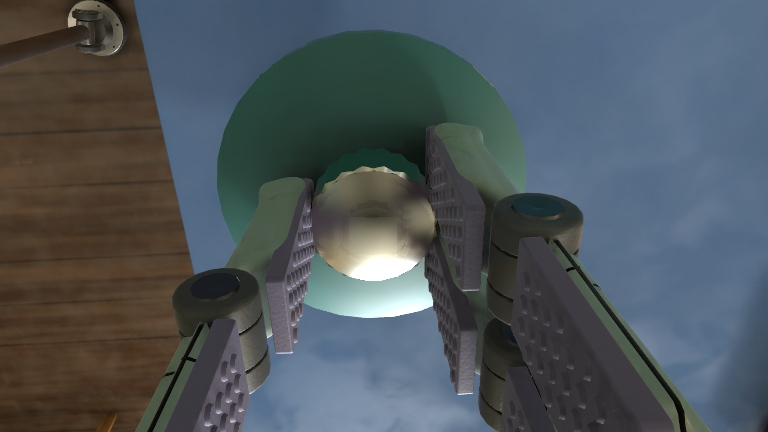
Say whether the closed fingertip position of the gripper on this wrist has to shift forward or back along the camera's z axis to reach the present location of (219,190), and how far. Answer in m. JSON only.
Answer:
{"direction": "forward", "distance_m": 0.024}

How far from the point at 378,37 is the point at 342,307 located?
0.269 feet

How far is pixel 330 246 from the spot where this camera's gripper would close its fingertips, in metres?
0.01

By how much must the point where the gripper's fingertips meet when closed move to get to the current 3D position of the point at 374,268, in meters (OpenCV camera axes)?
(0.000, 0.008, 0.008)

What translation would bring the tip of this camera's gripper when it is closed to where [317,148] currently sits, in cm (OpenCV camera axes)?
(-1.5, -2.3, 1.3)

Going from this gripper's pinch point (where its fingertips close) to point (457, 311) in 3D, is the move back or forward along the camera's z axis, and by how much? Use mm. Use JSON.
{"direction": "back", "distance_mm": 20}

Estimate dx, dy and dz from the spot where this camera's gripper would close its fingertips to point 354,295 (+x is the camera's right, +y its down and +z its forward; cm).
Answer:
(-0.6, 1.9, 3.5)

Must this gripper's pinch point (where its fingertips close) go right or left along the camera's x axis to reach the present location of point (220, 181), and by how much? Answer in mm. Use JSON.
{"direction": "left", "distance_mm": 43}

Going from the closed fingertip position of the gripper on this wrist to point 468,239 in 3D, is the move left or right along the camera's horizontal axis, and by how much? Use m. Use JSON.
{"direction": "right", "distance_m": 0.018}

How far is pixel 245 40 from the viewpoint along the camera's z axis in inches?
7.63

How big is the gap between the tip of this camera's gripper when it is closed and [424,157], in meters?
0.03

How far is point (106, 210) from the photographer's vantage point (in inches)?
45.13

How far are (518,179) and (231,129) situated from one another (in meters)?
0.08

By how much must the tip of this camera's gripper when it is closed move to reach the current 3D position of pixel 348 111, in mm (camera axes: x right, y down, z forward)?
(-6, -32, 9)

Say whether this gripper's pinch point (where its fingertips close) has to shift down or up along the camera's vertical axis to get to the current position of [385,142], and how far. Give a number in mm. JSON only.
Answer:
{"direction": "up", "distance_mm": 25}

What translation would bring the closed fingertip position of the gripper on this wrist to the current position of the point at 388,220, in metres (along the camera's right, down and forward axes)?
(0.004, -0.004, 0.001)

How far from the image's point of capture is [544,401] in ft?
0.25

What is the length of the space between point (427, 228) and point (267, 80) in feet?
0.18

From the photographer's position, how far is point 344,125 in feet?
0.46

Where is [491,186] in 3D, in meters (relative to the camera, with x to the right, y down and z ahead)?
(0.020, -0.005, 0.101)
